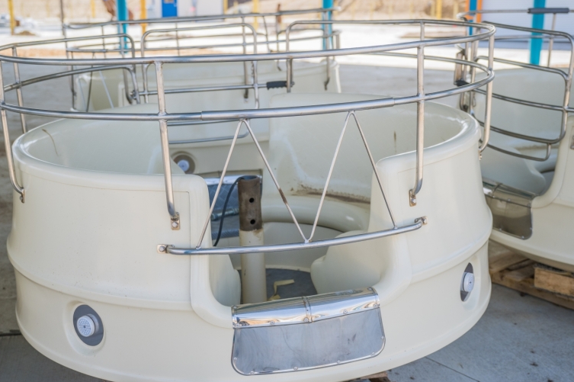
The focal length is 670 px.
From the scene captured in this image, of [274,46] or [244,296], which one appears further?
[274,46]

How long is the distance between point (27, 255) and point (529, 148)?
3.80 meters

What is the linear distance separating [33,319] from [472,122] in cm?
213

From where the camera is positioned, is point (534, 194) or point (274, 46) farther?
point (274, 46)

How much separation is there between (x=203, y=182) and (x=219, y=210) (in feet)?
5.24

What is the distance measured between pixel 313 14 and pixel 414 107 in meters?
24.4

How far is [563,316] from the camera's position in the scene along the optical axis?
12.5ft

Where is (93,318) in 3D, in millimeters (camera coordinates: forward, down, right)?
(2525, 480, -730)

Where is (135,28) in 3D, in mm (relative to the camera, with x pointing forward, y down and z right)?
(25928, -6276, -5863)

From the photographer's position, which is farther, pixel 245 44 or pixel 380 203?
pixel 245 44

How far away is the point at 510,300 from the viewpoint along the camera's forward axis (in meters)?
4.00

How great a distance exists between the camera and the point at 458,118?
3.35 metres

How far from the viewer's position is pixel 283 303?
2.43 m

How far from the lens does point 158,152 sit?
12.4 feet

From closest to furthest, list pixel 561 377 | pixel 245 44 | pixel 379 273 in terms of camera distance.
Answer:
pixel 379 273, pixel 561 377, pixel 245 44

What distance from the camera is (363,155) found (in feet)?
13.1

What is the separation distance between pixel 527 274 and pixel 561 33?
142 cm

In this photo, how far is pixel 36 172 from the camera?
2594 millimetres

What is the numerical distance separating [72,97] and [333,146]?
8.34ft

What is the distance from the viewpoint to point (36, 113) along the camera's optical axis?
2418 millimetres

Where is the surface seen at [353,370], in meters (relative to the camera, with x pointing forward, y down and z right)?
(2.49, 0.66, 0.24)

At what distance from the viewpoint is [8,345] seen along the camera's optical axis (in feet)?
11.4

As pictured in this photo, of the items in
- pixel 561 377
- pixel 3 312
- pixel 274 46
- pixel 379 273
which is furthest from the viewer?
pixel 274 46
